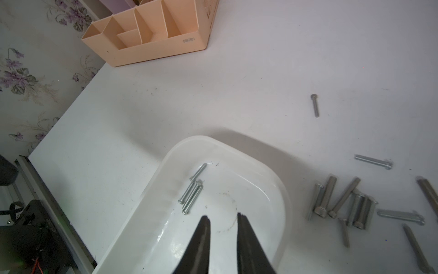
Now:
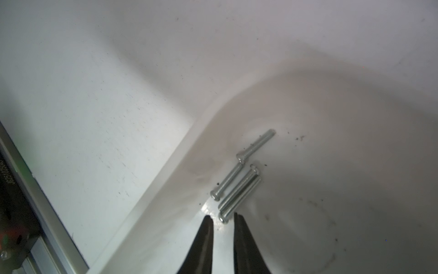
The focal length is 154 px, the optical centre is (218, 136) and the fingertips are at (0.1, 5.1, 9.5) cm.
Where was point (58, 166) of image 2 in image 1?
[90, 212]
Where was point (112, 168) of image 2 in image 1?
[125, 204]
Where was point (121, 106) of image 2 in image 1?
[132, 168]
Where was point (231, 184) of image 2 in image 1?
[188, 193]
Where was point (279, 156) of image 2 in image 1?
[209, 175]
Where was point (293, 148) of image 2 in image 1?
[215, 170]
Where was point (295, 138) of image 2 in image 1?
[215, 165]
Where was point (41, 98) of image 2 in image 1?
[82, 172]
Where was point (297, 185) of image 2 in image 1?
[217, 186]
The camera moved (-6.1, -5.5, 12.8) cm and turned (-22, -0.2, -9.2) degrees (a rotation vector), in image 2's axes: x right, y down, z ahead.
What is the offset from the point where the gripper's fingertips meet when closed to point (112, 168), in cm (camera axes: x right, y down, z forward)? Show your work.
Match in image 1: (125, 204)
Lens distortion: small, but non-square pixels can throw off triangulation
Estimated depth: about 15.4 cm
Right of the camera: about -10.7 cm
Down from the camera: about 3.0 cm
From the fingertips = (right, down, depth) - fingertips = (-10.7, 3.0, 15.4) - (0.1, 5.1, 9.5) = (-10.8, -2.1, 5.9) cm
Between the fingers? no
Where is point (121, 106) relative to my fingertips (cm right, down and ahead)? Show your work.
Match in image 1: (132, 168)
Lens distortion: small, but non-square pixels can throw off triangulation
Estimated depth: about 15.9 cm
Right of the camera: about -10.1 cm
Down from the camera: about -2.9 cm
From the fingertips = (right, down, depth) - fingertips = (-10.1, -2.9, 15.9) - (0.1, 5.1, 9.5) = (-10.2, -8.0, 6.4) cm
Between the fingers? no
